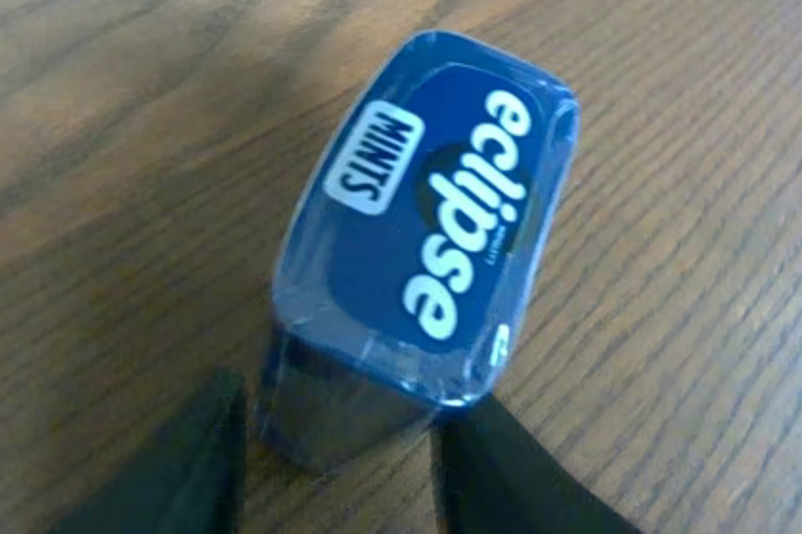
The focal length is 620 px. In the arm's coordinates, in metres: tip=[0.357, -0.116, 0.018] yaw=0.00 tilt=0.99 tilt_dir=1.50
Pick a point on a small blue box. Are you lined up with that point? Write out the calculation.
Small blue box: pixel (420, 226)
Where the gripper would land if it went straight down: (330, 414)
Error right in the picture ≈ 0.004 m
Error up in the picture ≈ 0.006 m
Picture right, in the arm's axes = (cos(yaw), sin(yaw)) = (cos(0.00), sin(0.00)) = (1.000, 0.000)
Picture up, in the arm's axes = (-sin(yaw), cos(yaw)) = (0.000, 1.000)
Move = error right × picture right + error up × picture up = 0.004 × (1.000, 0.000) + 0.006 × (0.000, 1.000) = (0.004, 0.006) m
Target = tip + move = (0.357, -0.116) + (0.004, 0.006) = (0.361, -0.110) m
Distance to move = √(0.004² + 0.006²) = 0.007 m
Lined up (within 0.02 m)? 0.007 < 0.02, so yes
